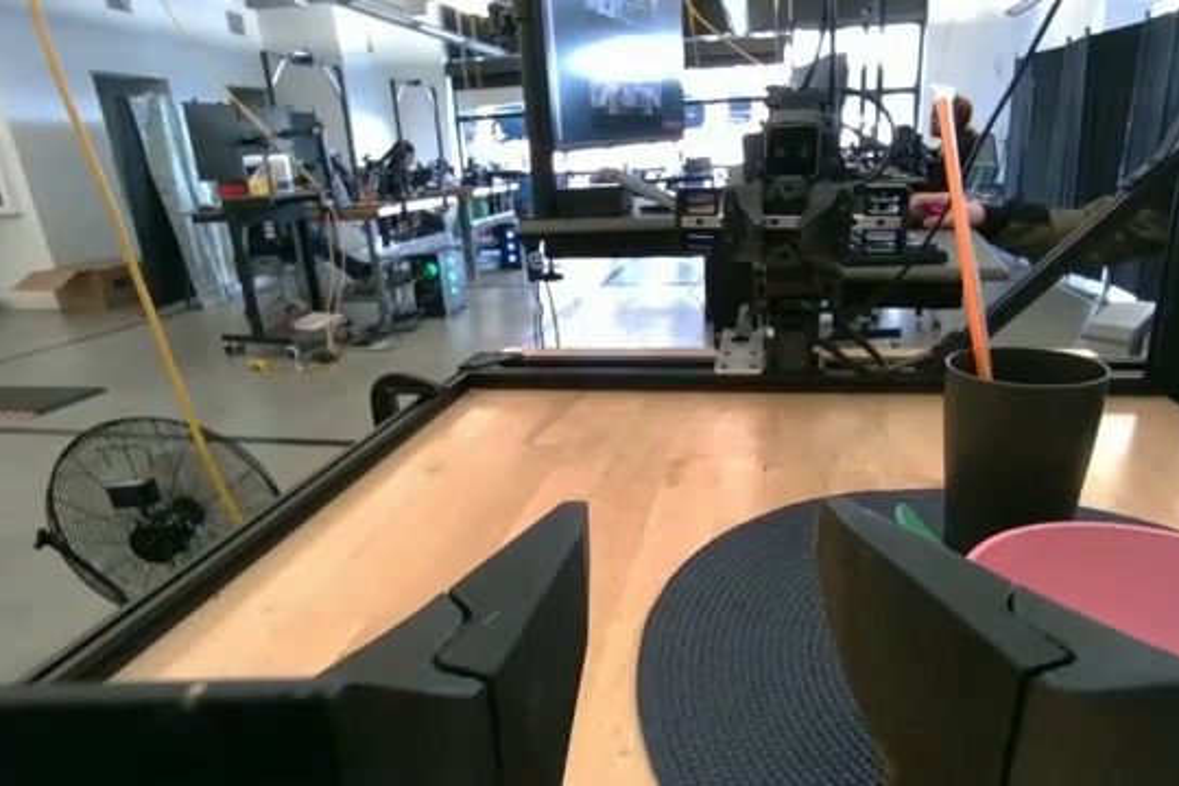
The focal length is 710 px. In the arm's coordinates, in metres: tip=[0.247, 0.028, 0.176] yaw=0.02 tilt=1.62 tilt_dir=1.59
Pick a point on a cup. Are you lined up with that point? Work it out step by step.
Cup: pixel (1022, 418)
Going straight down, the gripper lands: below the image
Gap right in the image ≈ 0.175 m
Gap up in the image ≈ 0.225 m
Image right, in the arm's axes = (cos(yaw), sin(yaw)) = (cos(0.02), sin(0.02)) = (1.000, 0.020)
Image up, in the arm's axes = (-sin(yaw), cos(yaw)) = (-0.020, 1.000)
Move = gap right × image right + gap up × image up = 0.175 × (1.000, 0.020) + 0.225 × (-0.020, 1.000) = (0.170, 0.229) m
Target = tip + move = (0.247, 0.028) + (0.170, 0.229) = (0.417, 0.257) m
Length of the move = √(0.170² + 0.229²) = 0.285 m
Lined up (within 0.02 m)? 0.285 ≥ 0.02, so no
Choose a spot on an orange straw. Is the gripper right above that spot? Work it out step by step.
Orange straw: pixel (983, 359)
Going straight down, the gripper lands: below the image
Gap right in the image ≈ 0.180 m
Gap up in the image ≈ 0.278 m
Image right, in the arm's axes = (cos(yaw), sin(yaw)) = (cos(0.02), sin(0.02)) = (1.000, 0.020)
Image up, in the arm's axes = (-sin(yaw), cos(yaw)) = (-0.020, 1.000)
Move = gap right × image right + gap up × image up = 0.180 × (1.000, 0.020) + 0.278 × (-0.020, 1.000) = (0.174, 0.282) m
Target = tip + move = (0.247, 0.028) + (0.174, 0.282) = (0.421, 0.310) m
Length of the move = √(0.174² + 0.282²) = 0.331 m
Lined up (within 0.02 m)? 0.331 ≥ 0.02, so no
